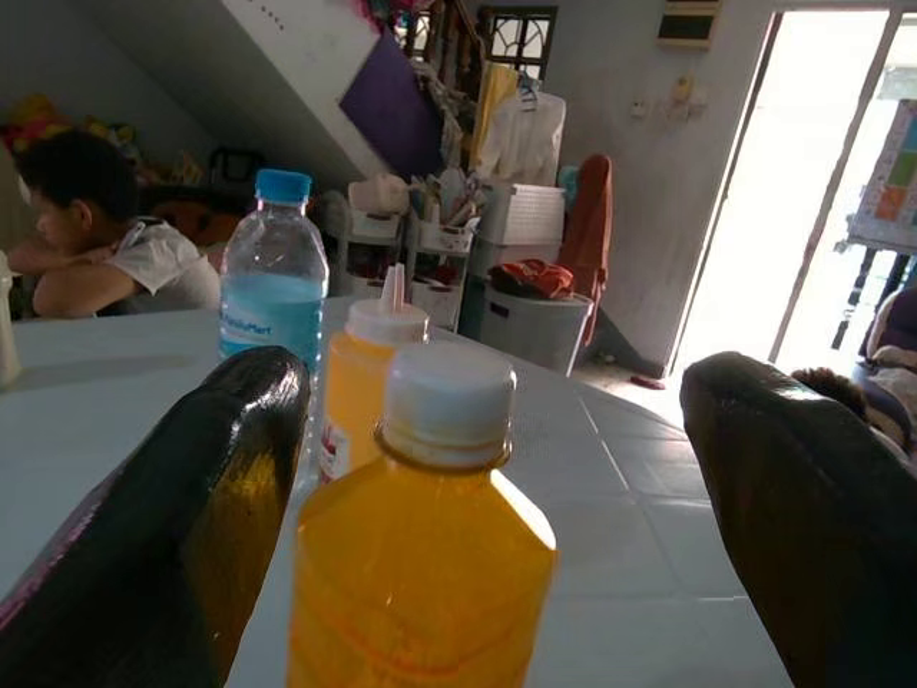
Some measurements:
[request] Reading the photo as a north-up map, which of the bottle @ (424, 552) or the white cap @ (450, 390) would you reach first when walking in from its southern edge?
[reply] the bottle
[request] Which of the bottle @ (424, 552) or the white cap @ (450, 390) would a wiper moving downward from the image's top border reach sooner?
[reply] the white cap
